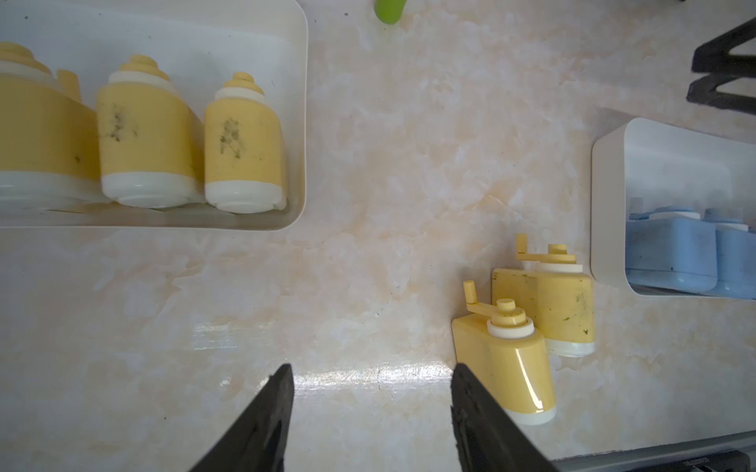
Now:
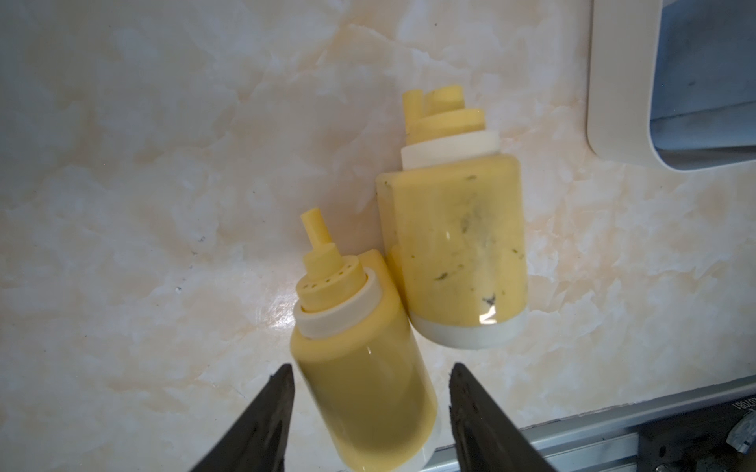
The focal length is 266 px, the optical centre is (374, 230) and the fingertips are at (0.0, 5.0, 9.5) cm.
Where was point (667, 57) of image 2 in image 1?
[628, 242]
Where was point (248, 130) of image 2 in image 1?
[435, 233]
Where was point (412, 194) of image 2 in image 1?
[552, 282]
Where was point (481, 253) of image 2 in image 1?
[583, 311]
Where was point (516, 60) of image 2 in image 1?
[559, 226]
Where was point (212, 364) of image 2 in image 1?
[381, 370]
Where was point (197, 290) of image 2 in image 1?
[387, 317]
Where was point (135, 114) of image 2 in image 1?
[385, 214]
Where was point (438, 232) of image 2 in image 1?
[565, 300]
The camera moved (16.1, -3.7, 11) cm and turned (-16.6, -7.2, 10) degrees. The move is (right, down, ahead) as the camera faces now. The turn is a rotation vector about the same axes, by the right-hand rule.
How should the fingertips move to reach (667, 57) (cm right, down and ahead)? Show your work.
In image 1: (628, 242)
Lens distortion: small, but non-square pixels can throw off triangulation
Depth by eye ≈ 12.3 cm
Right of the camera ≈ 13.6 cm
Down from the camera ≈ -7.5 cm
From the fingertips = (right, down, depth) - fingertips = (13.6, -7.5, 12.3) - (0.0, 5.0, 9.5) = (13.6, -12.5, 2.8) cm
Between the fingers? no
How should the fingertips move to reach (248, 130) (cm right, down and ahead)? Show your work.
In image 1: (435, 233)
Lens distortion: small
Without the rotation = (435, 233) rotated by (16.6, 7.2, -10) degrees = (468, 138)
Parallax in x = 468 - 248 = 220 px
Pixels from centre = 468 - 374 = 94 px
Depth = (focal length * move right - pixels from centre * move ahead) / parallax = (266 * 16.1 - 94 * 11) / 220 = (4282.6 - 1034) / 220 = 3248.6 / 220 = 14.8 cm
Right of the camera ≈ -7.0 cm
Down from the camera ≈ -5.2 cm
From the fingertips = (right, down, depth) - fingertips = (-7.0, -5.2, 14.8) - (0.0, 5.0, 9.5) = (-7.0, -10.2, 5.3) cm
Between the fingers? no
